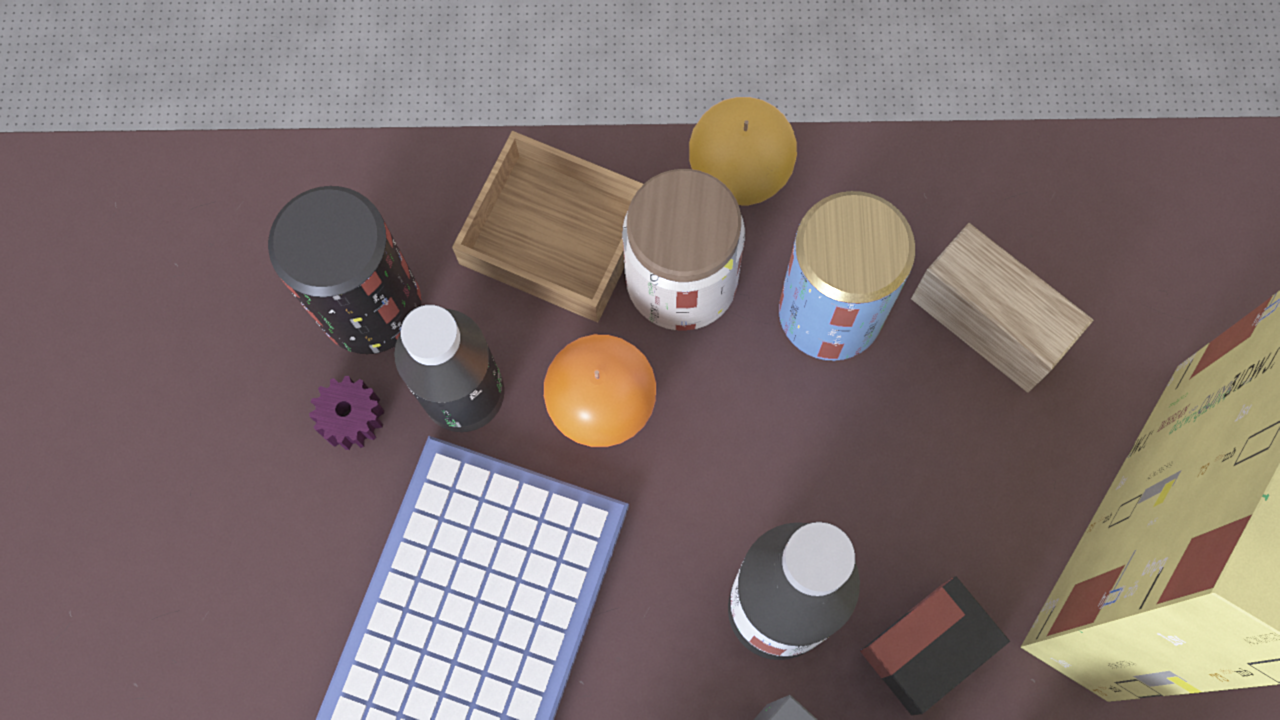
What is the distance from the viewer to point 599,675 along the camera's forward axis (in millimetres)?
800

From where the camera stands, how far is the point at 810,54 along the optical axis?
1.926m

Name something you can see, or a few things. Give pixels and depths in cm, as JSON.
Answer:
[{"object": "bottle", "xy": [794, 589], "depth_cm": 60.7}]

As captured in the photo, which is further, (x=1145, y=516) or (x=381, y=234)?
(x=381, y=234)

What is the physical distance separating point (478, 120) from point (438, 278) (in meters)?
1.080

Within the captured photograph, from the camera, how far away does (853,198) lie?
29.50 inches

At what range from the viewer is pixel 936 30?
1933 mm

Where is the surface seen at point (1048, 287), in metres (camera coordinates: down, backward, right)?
(-0.043, -0.800, 0.242)

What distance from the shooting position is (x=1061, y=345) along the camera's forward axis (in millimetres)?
790

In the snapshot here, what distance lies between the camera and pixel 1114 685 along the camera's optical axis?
0.745 m

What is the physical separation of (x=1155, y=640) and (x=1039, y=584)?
18.9 centimetres

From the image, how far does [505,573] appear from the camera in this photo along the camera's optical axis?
0.803m

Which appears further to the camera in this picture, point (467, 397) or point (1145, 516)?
point (467, 397)

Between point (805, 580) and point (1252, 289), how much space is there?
1.452 feet

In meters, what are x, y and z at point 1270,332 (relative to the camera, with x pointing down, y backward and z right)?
(-0.014, -0.671, 0.313)

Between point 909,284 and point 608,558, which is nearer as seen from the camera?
point 608,558

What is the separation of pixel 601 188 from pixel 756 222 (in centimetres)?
10.3

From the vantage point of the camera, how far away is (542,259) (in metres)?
0.870
